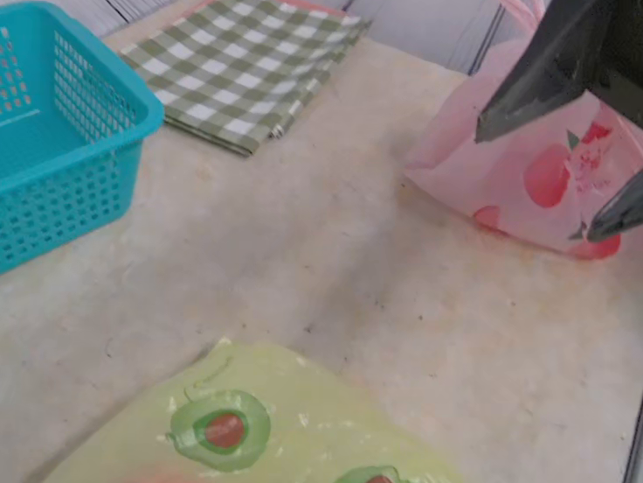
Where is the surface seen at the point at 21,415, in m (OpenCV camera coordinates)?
(-0.202, 0.108, 0.389)

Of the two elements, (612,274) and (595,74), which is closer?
(595,74)

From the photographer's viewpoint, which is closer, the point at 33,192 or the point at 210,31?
the point at 33,192

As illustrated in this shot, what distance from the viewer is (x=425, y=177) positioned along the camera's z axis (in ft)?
1.879

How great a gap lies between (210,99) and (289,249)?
8.12 inches

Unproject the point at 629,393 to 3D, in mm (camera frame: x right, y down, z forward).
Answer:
(229, 104, 466)

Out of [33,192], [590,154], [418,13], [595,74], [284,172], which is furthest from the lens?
[418,13]

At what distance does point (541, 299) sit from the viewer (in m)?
0.514

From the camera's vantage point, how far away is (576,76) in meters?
0.258

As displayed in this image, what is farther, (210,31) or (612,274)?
(210,31)

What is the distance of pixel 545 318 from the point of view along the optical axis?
502 mm

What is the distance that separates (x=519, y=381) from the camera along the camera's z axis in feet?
1.504

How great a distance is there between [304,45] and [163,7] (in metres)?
0.215

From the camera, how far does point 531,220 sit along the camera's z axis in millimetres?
536

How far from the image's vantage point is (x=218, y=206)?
538 millimetres

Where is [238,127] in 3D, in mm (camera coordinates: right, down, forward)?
(-87, -111, 597)

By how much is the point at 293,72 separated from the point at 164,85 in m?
0.150

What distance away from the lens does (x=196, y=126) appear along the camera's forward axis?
594mm

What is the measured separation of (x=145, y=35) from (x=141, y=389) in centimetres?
46.7

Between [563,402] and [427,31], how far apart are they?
0.542 meters

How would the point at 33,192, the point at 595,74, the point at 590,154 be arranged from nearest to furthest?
the point at 595,74 < the point at 33,192 < the point at 590,154

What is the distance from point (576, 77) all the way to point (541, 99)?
0.86 inches

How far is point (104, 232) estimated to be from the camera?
50.3 cm
